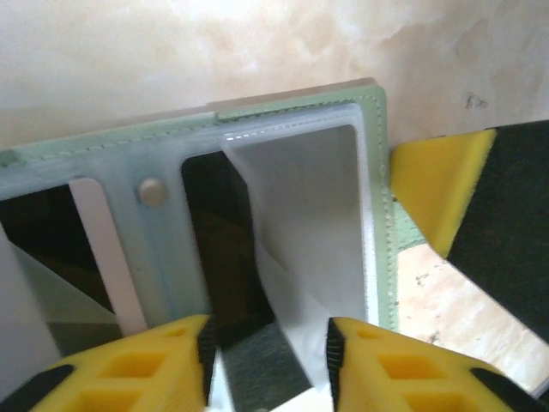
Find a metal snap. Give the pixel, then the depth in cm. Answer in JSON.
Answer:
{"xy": [153, 191], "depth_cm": 8.1}

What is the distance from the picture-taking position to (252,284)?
10.1 centimetres

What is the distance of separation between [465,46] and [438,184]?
72mm

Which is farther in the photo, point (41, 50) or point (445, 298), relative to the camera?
point (445, 298)

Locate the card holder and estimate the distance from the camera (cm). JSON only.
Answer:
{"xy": [292, 101], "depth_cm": 9.7}

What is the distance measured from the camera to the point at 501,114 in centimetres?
14.9

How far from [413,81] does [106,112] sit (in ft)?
0.331

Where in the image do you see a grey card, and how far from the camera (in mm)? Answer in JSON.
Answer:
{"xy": [257, 373], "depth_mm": 109}

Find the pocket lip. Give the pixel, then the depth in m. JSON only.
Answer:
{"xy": [290, 130], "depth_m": 0.094}

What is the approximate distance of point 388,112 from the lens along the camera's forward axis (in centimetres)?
11.6

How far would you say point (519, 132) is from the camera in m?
0.077

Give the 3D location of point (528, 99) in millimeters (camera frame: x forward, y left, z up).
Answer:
(158, -123, 52)

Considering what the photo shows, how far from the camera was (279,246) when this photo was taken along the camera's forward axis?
10.2 centimetres

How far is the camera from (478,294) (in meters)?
0.175

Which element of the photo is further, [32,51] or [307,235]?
[307,235]

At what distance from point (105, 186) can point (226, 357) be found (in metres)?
0.062

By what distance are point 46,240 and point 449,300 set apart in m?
0.167

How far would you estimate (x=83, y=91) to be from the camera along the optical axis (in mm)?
73

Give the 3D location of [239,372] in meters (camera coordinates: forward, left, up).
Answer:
(0.106, 0.009, -0.051)

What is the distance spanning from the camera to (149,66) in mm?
78

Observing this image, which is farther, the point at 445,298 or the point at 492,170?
the point at 445,298
